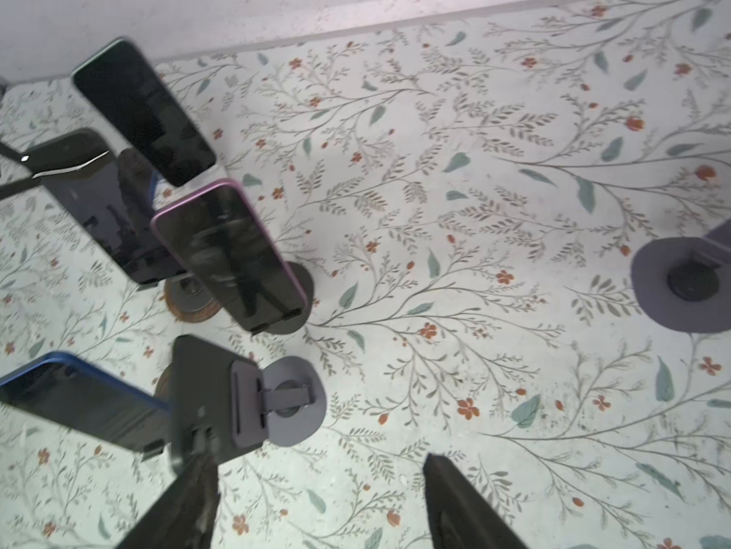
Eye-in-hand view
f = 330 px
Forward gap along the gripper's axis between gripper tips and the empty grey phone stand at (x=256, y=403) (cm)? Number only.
14.0

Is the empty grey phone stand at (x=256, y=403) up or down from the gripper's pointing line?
down

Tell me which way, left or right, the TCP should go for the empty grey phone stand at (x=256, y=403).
left

